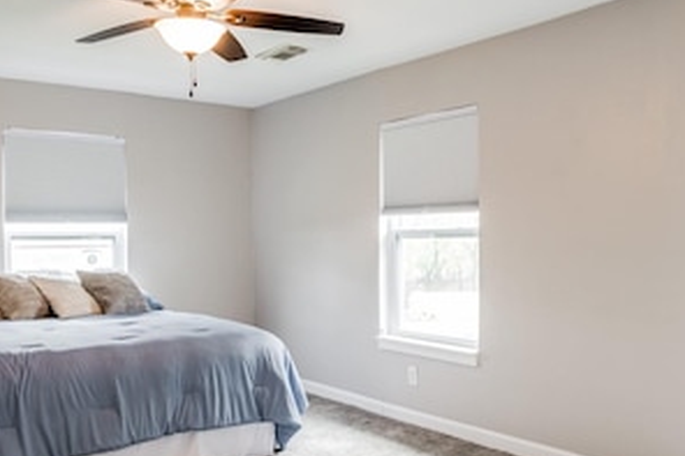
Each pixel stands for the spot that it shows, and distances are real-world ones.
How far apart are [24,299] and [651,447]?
3.69 m

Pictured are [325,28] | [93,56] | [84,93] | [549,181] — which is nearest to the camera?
[325,28]

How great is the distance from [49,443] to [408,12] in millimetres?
2717

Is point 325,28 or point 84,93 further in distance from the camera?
point 84,93

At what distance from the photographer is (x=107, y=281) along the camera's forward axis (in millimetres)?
4977

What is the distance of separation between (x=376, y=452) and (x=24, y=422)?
6.19 feet

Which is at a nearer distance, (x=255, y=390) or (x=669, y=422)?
(x=669, y=422)

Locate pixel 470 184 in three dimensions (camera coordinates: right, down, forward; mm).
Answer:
(773, -256, 4424)

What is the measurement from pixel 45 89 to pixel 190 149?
1.18 meters

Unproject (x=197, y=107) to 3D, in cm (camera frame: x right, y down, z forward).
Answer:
(-119, -98, 611)

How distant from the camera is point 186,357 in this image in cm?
372

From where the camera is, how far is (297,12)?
3840 mm

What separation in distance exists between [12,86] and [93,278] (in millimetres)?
1495

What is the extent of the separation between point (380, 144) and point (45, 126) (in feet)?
7.99

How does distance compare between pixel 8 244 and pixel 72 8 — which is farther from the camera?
pixel 8 244

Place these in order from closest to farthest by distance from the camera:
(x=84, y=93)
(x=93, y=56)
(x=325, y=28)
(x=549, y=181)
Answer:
(x=325, y=28)
(x=549, y=181)
(x=93, y=56)
(x=84, y=93)

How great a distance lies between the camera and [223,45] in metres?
3.45

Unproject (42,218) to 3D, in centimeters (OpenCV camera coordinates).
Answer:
(-216, -6, 530)

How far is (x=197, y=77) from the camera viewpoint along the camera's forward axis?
5.27 m

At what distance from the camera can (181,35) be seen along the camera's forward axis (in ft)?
10.3

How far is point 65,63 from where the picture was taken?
483 cm

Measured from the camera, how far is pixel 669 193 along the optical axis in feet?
11.1

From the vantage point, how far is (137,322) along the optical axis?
4368 millimetres
